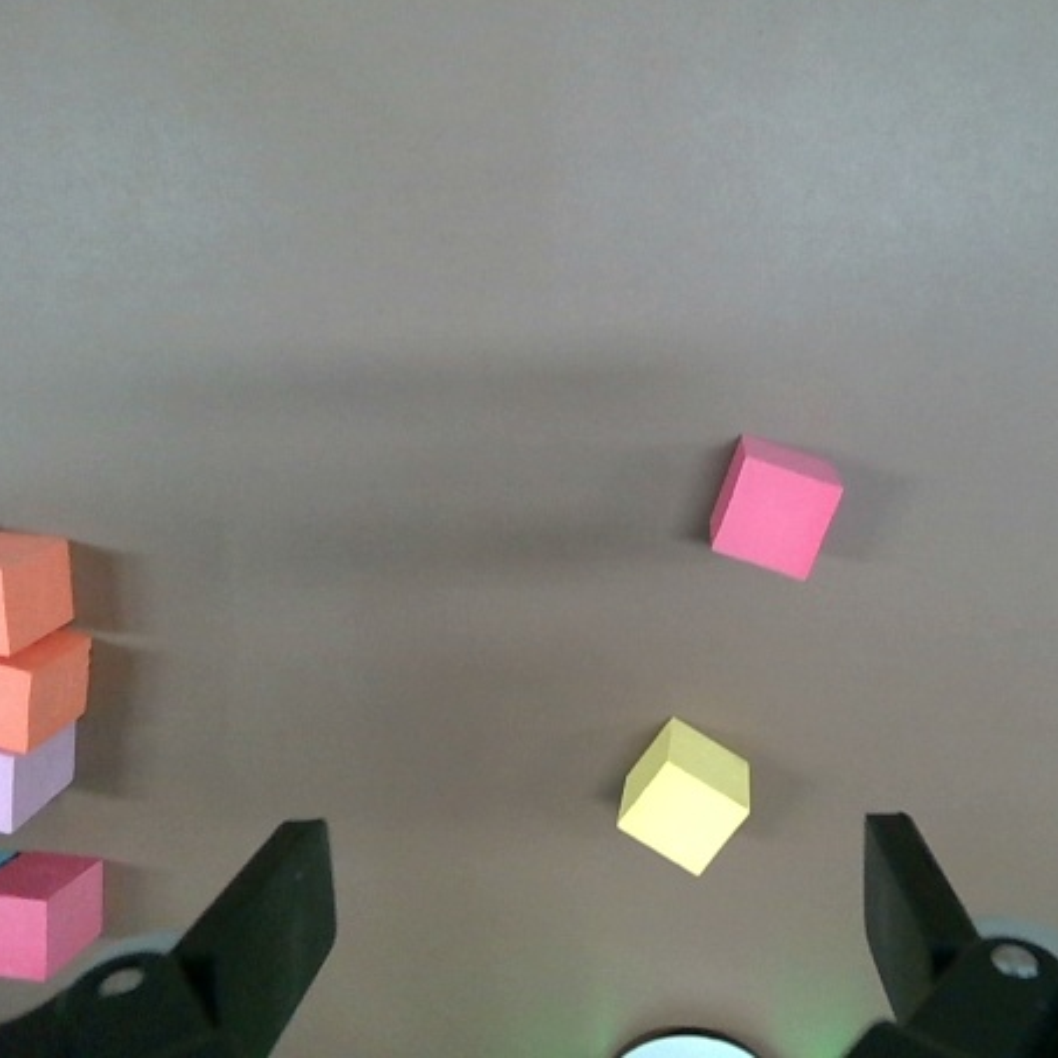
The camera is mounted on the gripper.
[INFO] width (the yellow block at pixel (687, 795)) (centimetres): 8
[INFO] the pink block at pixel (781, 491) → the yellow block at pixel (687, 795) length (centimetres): 20
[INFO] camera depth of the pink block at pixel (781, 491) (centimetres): 51
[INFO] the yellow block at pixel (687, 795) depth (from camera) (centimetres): 57
